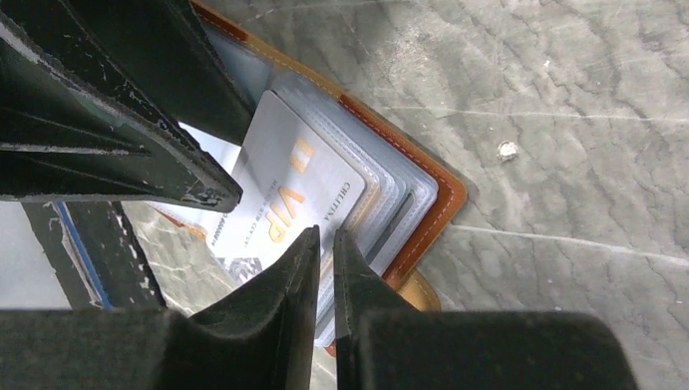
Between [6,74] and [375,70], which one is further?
[375,70]

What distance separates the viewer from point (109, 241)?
28.2 cm

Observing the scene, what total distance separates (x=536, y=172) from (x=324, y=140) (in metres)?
0.069

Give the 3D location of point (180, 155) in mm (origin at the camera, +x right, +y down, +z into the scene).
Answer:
(-50, -12, 132)

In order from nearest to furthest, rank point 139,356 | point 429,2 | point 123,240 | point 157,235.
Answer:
1. point 139,356
2. point 429,2
3. point 157,235
4. point 123,240

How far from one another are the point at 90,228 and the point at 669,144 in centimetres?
31.5

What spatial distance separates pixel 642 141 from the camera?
0.118 meters

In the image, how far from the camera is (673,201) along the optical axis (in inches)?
4.67

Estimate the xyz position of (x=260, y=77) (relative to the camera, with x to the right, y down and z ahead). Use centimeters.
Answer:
(-3.2, -4.5, 16.4)

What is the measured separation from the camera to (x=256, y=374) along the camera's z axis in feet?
0.165

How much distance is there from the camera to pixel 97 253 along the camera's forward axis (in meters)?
0.296

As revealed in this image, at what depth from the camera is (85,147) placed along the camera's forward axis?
12.6cm

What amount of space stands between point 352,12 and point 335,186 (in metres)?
0.061

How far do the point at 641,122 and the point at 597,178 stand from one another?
0.019 metres

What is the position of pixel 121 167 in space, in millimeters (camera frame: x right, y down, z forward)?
(-73, -9, 140)

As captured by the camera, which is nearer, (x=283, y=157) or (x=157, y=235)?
(x=283, y=157)

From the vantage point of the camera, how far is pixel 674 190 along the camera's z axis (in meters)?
0.118

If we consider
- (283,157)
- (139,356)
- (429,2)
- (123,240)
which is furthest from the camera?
(123,240)

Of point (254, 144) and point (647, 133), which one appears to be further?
point (254, 144)

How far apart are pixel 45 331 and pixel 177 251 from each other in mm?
227

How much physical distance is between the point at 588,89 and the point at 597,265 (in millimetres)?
54

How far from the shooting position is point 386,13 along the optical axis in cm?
14.3

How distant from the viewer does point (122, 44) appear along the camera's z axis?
0.479 feet
